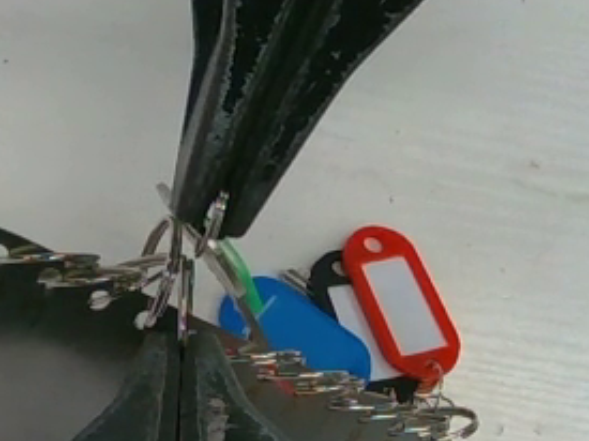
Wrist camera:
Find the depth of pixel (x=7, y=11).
Pixel (x=7, y=11) sits about 271 mm away.
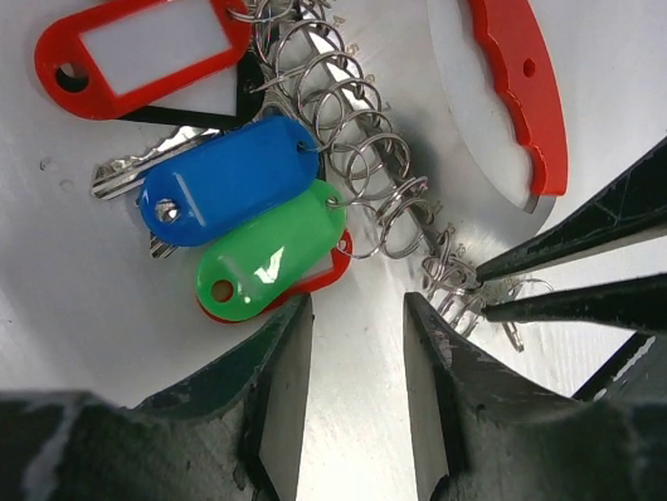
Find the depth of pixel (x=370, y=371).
Pixel (x=370, y=371) sits about 171 mm away.
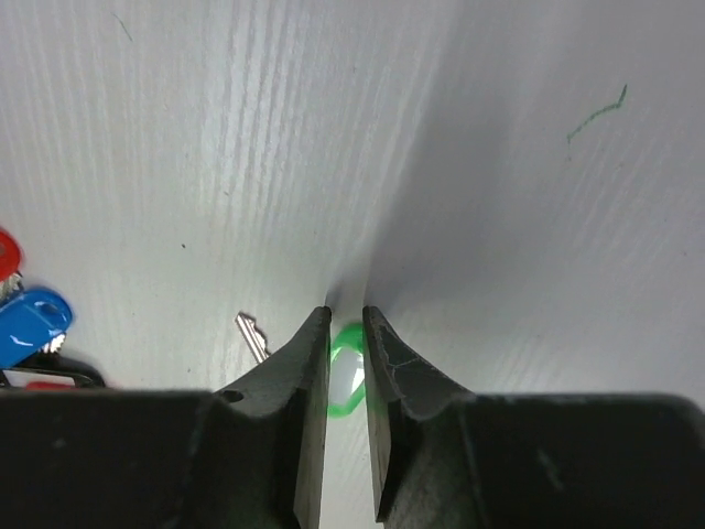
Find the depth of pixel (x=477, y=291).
Pixel (x=477, y=291) sits about 140 mm away.
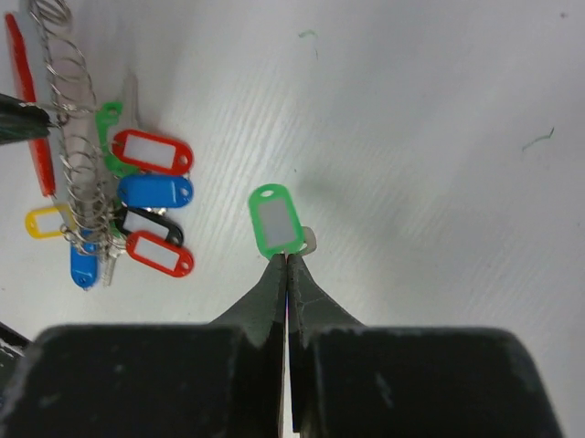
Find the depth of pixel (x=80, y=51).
Pixel (x=80, y=51) sits about 232 mm away.
